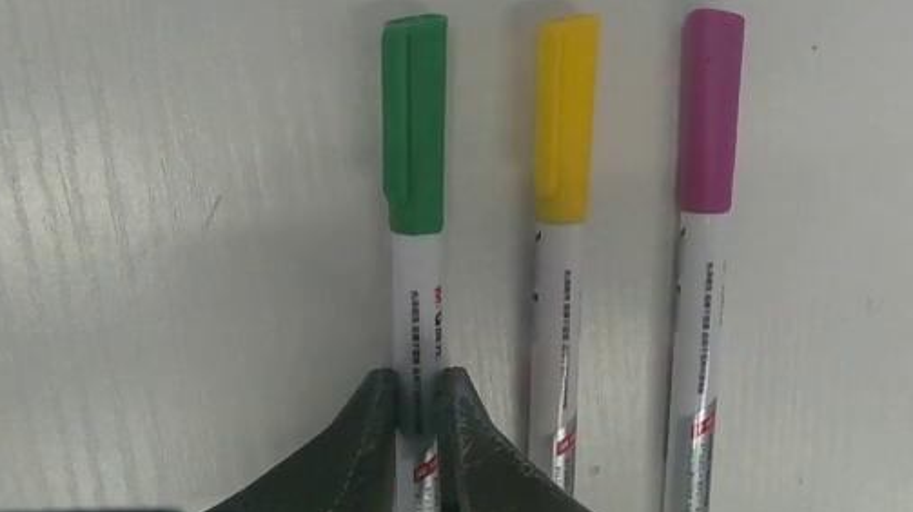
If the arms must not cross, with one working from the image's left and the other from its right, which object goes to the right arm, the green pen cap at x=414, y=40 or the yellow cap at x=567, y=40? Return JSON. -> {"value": "the yellow cap"}
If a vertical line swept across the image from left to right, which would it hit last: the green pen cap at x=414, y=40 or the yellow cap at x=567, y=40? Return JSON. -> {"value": "the yellow cap"}
